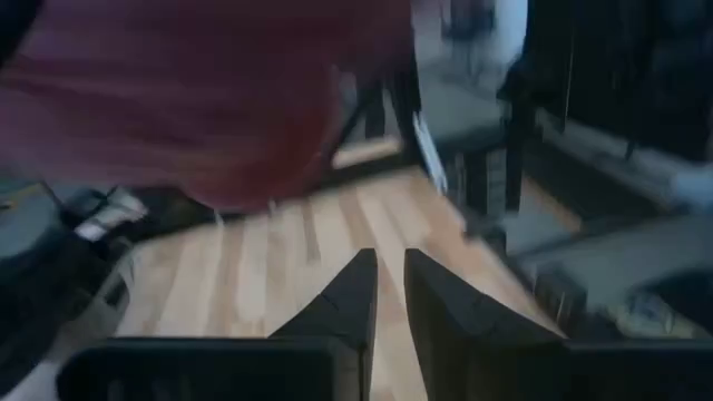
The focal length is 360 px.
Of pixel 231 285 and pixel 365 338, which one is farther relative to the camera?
pixel 231 285

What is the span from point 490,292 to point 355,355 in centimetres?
43.2

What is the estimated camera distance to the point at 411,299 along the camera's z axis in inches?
3.78

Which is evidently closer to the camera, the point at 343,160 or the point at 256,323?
the point at 256,323

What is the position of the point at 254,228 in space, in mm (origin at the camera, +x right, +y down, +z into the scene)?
(-196, 47, 680)

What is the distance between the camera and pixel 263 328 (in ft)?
1.530

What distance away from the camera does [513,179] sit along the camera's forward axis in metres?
0.811

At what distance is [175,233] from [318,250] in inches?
13.30

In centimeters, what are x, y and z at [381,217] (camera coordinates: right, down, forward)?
(4.0, 2.4, 63.0)

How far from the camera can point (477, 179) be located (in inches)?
31.33

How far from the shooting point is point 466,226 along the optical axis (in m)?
0.560

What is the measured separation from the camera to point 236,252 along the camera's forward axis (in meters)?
0.626

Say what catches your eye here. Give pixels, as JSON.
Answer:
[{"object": "hat", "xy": [202, 101]}]

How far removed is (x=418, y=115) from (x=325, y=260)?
1.118 feet

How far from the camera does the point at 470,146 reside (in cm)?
75.9

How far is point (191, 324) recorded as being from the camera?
49.7 cm

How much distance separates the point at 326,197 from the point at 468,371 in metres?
0.674

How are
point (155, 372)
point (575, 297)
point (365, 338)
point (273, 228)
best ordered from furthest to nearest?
point (273, 228) → point (575, 297) → point (365, 338) → point (155, 372)
